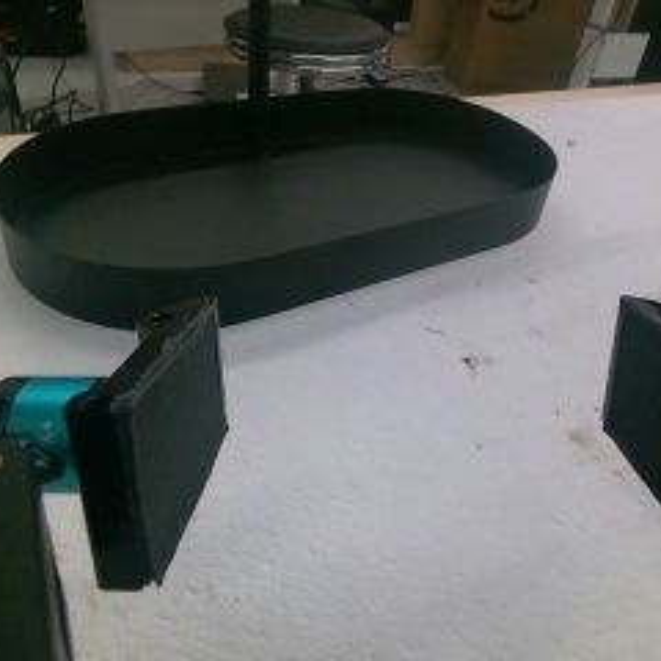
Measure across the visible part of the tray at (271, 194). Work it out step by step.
Real size ≈ 27.5 cm
Opposite edges: (4, 234), (553, 180)
Size in the image = √((553 - 4)² + (234 - 180)²) = 552 px
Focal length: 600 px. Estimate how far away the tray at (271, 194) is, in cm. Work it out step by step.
Depth = focal length · real size / size in the image = 600 · 27.5 / 552 = 29.9 cm
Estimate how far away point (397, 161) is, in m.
0.385
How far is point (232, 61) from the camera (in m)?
2.446
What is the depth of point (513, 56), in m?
2.532
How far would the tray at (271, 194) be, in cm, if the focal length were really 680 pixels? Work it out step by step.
Depth = focal length · real size / size in the image = 680 · 27.5 / 552 = 33.9 cm
